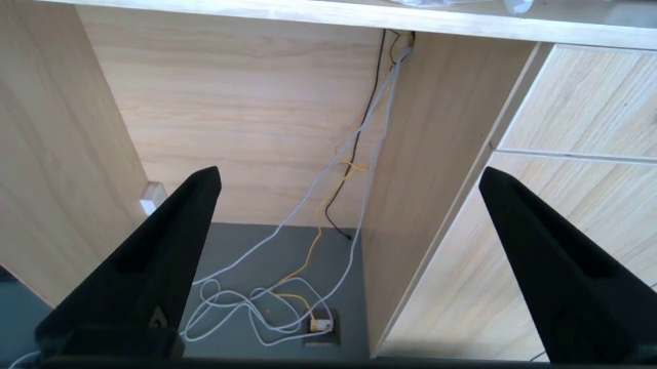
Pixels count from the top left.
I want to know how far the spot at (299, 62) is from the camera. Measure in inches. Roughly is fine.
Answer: 34 inches
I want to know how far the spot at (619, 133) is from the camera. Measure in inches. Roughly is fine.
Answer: 15 inches
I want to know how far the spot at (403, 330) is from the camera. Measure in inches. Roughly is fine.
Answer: 33 inches
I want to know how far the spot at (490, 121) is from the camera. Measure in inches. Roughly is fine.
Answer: 16 inches
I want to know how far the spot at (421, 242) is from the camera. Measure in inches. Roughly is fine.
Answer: 25 inches
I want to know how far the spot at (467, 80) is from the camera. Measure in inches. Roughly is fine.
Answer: 19 inches
